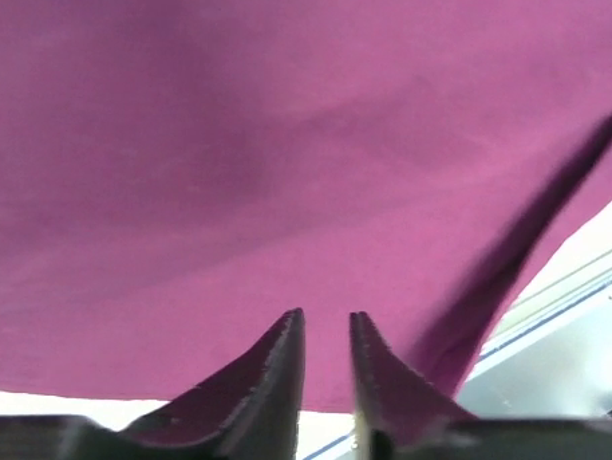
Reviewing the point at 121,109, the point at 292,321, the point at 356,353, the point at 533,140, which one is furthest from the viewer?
the point at 533,140

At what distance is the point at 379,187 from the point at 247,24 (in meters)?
0.087

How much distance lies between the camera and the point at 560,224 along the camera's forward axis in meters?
0.262

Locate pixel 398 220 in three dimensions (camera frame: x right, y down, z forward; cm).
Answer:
(4.2, -0.4, 23.5)

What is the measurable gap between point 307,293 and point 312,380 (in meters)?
0.080

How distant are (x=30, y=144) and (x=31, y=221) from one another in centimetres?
2.7

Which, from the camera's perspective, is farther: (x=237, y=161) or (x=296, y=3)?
(x=237, y=161)

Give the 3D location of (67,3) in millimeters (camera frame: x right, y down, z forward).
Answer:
(-56, -53, 130)

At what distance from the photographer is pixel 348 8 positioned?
0.516ft

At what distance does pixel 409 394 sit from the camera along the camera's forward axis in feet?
0.271

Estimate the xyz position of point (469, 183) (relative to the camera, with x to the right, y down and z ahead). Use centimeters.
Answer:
(7.3, -2.1, 22.9)

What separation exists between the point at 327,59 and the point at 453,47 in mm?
48

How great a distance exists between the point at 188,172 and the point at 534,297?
27.6 cm

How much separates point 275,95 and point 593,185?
177mm

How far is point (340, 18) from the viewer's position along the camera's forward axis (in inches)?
6.24

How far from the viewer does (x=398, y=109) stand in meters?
0.190

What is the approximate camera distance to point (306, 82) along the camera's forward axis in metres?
0.169

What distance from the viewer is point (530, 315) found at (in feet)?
1.227

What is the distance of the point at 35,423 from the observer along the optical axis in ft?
0.109

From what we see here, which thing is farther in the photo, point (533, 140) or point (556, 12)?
point (533, 140)

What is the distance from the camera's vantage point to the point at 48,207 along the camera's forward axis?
16.4 cm

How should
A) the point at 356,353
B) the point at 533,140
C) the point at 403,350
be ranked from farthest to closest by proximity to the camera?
the point at 403,350 → the point at 533,140 → the point at 356,353

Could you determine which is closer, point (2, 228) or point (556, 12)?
point (2, 228)
